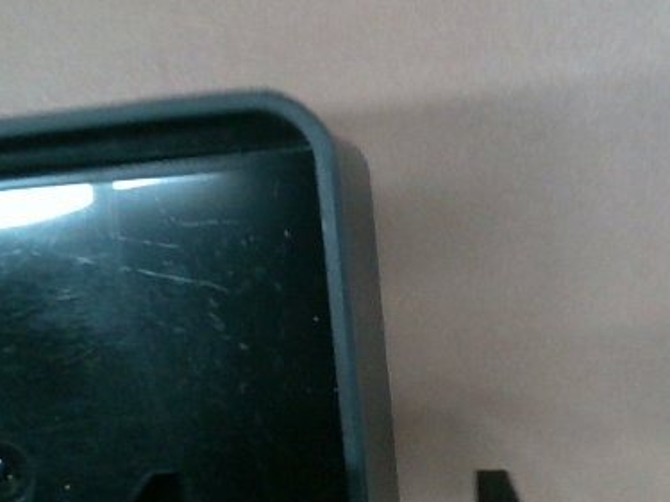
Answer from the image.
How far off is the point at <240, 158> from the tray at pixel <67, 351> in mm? 88 millimeters
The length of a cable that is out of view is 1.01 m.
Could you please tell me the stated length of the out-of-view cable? 1.01 m
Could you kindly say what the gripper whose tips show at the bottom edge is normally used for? Grasping and holding objects.
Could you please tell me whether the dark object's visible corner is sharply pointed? No, it's rounded.
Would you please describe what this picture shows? A close-up shows the rounded corner of a dark object with a raised rim and a glossy, scratched black surface, resting on a plain pinkish-beige surface, with dark gripper tips at the bottom edge.
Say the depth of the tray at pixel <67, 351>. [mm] 232 millimeters
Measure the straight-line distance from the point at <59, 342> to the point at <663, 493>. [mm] 207 millimeters
